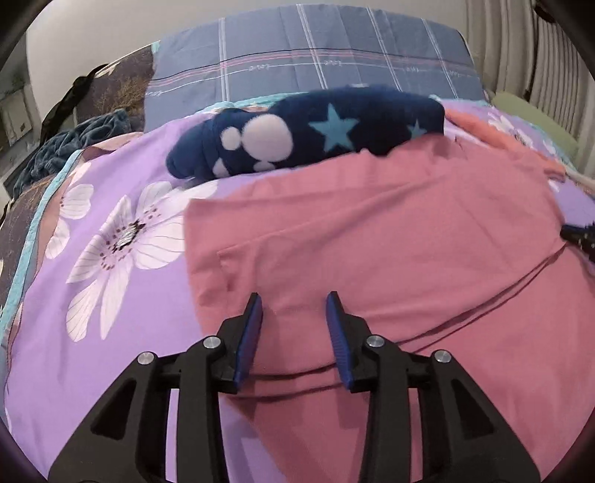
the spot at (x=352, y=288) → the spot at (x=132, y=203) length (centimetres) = 31.6
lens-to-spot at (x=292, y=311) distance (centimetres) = 11.8
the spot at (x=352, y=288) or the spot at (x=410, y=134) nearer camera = spot at (x=352, y=288)
